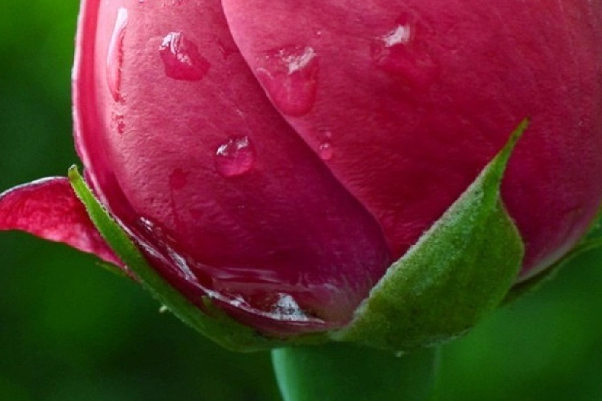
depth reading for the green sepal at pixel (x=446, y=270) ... 14.7 cm
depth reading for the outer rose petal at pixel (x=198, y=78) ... 14.8 cm
